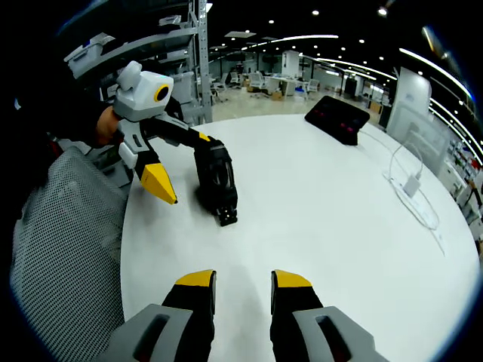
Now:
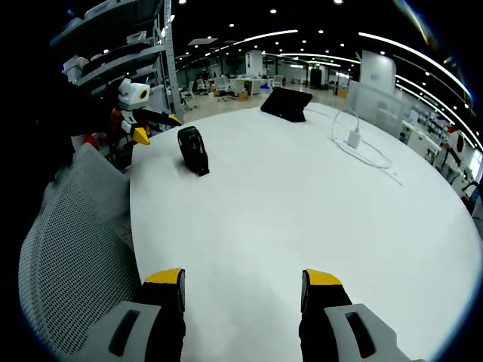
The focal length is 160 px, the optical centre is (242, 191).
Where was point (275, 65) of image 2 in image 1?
[310, 69]
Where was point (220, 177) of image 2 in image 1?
[252, 236]
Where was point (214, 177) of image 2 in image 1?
[242, 234]
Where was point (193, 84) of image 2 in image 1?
[227, 76]
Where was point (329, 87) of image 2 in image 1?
[362, 99]
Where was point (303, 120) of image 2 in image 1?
[355, 144]
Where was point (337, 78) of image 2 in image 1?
[371, 91]
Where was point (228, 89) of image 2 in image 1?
[262, 86]
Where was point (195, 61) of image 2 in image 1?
[230, 54]
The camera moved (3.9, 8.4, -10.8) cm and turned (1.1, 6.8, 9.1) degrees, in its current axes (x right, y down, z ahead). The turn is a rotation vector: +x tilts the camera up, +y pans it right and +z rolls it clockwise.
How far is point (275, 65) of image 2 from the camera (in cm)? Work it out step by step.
Same point in image 1: (310, 69)
Lens distortion: too large to triangulate
Estimated depth ≈ 413.8 cm
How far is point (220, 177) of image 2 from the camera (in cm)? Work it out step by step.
Same point in image 1: (252, 236)
Lens distortion: small
Without the rotation = (252, 236) rotated by (-1.1, -6.8, -9.1) degrees = (240, 239)
Disparity in y = 239 − 177 = 62 px
Pixels from centre = 239 − 191 = 48 px
Depth = (focal length × move down − pixels from centre × move ahead) / disparity = (160 × 8.4 − 48 × (-10.8)) / 62 = (1344 − (-518.4)) / 62 = 1862.4 / 62 = 30.0 cm
